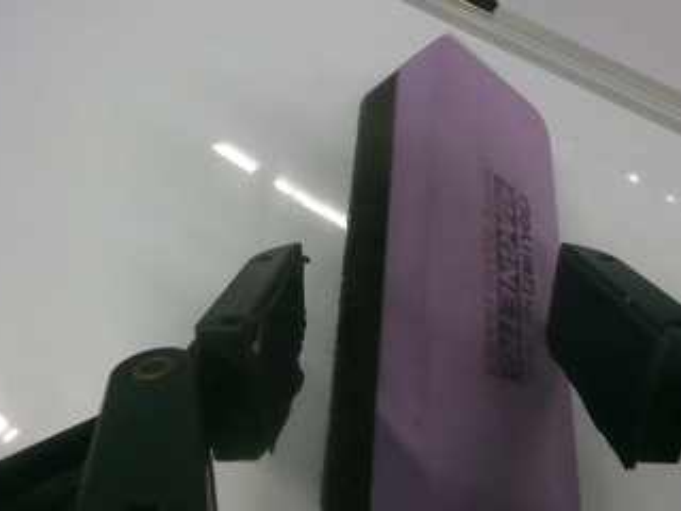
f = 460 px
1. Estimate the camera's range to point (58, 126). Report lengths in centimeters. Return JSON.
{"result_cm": 16.3}
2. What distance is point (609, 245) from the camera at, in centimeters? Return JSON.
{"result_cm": 14.0}
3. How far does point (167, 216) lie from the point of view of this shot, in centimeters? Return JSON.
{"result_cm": 14.9}
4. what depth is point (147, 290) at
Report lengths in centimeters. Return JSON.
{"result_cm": 14.0}
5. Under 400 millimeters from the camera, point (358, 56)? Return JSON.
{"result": true}
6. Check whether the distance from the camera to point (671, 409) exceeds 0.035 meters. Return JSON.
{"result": true}
